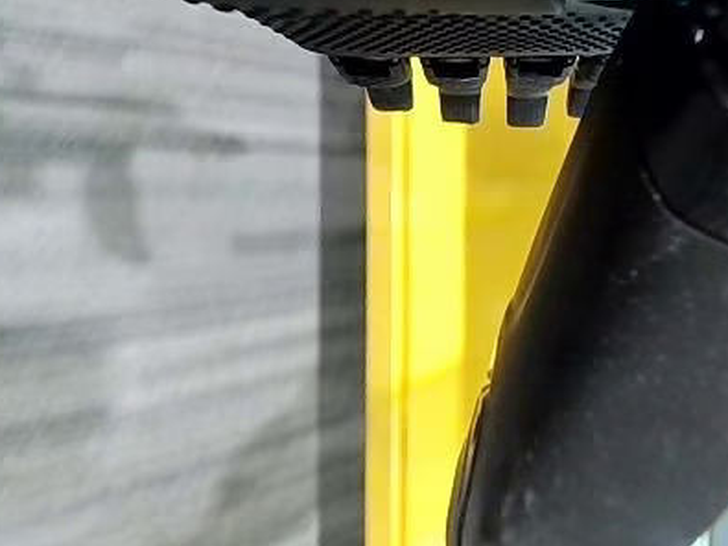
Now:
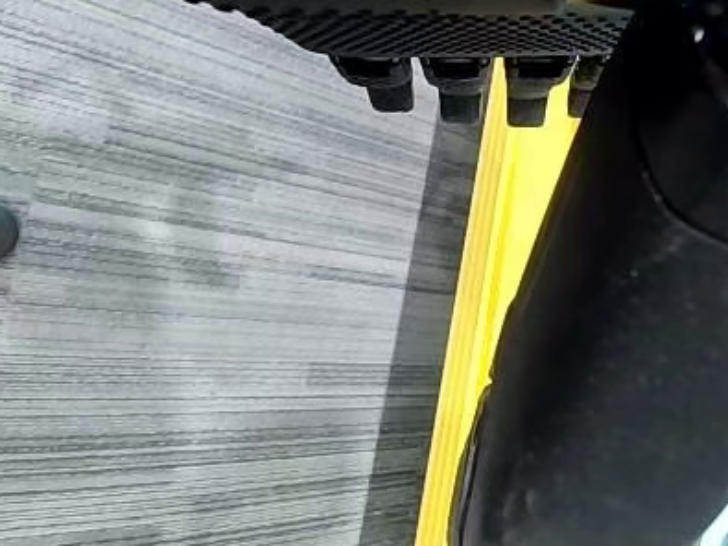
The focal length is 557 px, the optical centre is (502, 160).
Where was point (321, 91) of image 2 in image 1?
out of view
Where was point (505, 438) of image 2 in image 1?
on the gripper
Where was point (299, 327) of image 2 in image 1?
[220, 186]
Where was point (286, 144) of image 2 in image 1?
out of view
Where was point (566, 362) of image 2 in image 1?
on the gripper
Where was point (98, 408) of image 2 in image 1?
[11, 285]
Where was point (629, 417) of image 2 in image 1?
on the gripper
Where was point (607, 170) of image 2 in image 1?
on the gripper
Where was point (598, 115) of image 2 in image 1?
on the gripper
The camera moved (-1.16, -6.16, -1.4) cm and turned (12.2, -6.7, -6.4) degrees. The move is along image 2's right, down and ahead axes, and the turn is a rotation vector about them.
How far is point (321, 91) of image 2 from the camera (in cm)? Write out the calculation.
Same point in image 1: out of view, so can't triangulate
Estimated depth ≈ 66.8 cm
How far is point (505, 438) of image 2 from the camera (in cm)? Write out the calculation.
Same point in image 1: it moves with the camera, so can't triangulate
Estimated depth ≈ 8.2 cm
